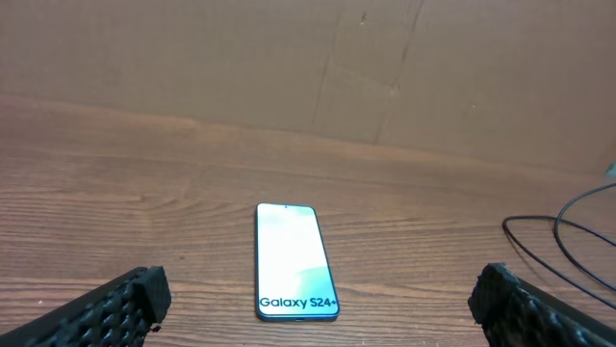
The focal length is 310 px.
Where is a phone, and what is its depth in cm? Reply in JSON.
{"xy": [295, 289], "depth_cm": 28.9}
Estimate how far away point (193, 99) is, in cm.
56.8
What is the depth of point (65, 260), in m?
0.274
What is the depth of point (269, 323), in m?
0.266
